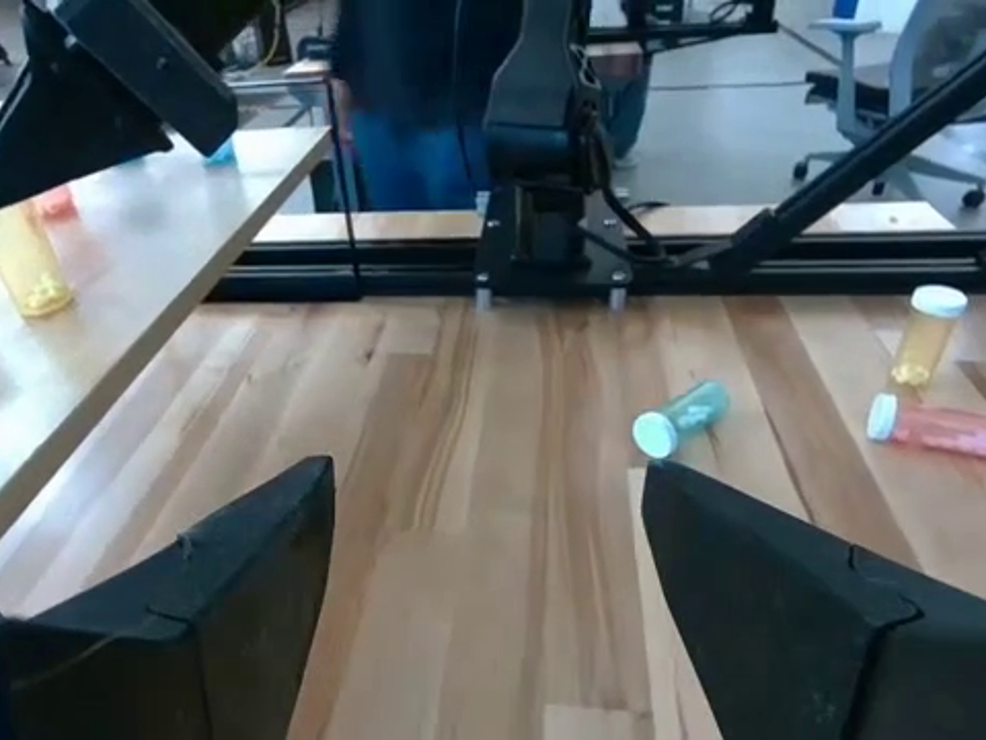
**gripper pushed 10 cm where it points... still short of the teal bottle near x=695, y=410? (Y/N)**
Y.

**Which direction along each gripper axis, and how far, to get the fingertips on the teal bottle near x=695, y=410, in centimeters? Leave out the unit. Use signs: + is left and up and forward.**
[-13.7, -9.6, 26.1]

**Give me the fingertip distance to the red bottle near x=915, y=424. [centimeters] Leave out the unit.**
36.0

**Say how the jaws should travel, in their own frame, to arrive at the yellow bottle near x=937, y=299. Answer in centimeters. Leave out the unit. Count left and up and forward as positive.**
[-27.6, -3.3, 27.9]

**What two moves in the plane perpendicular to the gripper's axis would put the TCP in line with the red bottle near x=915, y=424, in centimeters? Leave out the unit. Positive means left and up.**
[-25.2, -9.5]

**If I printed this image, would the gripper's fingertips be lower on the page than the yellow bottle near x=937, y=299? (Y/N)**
Y.

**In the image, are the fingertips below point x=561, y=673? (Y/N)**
N.

